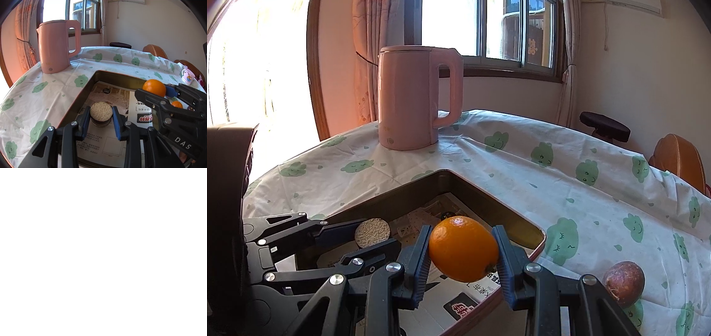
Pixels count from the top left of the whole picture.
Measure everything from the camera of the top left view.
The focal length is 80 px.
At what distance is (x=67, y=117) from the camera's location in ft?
0.343

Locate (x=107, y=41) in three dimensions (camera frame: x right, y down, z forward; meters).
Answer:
(0.193, -1.498, 2.205)

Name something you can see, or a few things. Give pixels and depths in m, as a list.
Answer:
- cloud-patterned tablecloth (38,90): 0.196 m
- pink kettle (57,47): 0.233 m

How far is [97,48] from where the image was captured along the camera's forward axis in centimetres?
36.1

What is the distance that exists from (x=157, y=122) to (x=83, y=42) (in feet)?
5.653

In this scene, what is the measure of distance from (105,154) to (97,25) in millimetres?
2447

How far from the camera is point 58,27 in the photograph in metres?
0.187

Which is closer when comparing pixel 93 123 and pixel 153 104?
pixel 153 104

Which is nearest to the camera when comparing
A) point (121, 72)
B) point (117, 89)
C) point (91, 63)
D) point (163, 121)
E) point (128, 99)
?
point (163, 121)

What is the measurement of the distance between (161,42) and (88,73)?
2629 mm

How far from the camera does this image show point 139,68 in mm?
331

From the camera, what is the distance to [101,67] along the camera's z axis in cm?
30.3

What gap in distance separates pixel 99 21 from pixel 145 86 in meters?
2.394

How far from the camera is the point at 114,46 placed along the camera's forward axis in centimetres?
178.7

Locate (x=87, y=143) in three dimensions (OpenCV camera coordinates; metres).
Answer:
(-0.023, 0.093, 0.107)

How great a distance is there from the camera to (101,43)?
204.1 centimetres

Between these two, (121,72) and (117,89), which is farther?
(121,72)

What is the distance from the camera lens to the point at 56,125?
126 mm
